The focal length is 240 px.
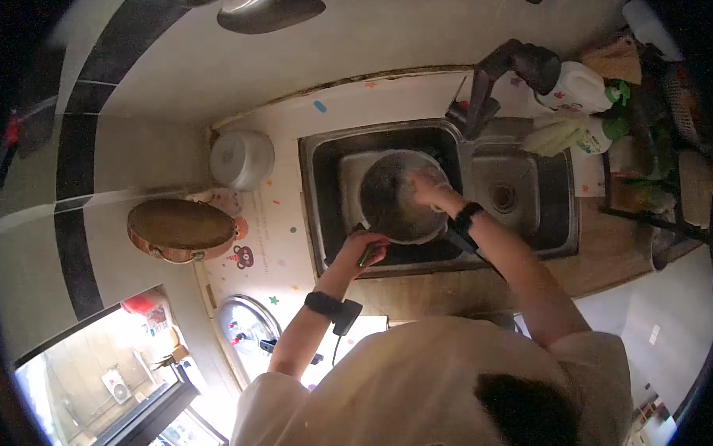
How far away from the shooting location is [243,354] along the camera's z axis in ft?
2.32

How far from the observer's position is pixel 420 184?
19.85 inches

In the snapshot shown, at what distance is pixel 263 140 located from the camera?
0.56m

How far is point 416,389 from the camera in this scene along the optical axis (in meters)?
0.20

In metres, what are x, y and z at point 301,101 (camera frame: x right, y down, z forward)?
(-0.135, -0.302, 0.535)

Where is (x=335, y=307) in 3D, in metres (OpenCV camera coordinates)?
(-0.038, 0.151, 0.418)

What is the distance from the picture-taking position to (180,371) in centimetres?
56.6

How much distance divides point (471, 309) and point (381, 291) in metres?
0.23

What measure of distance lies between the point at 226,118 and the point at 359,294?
591 millimetres

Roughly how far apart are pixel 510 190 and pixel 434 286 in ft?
1.46

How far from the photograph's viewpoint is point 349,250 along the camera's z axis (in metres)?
0.48

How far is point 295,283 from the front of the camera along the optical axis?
2.031 ft

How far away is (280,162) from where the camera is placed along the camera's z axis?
0.58 m

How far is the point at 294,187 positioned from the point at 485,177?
1.930 ft

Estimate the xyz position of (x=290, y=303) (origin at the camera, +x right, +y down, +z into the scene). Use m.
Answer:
(-0.184, 0.220, 0.626)

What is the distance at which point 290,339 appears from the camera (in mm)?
361
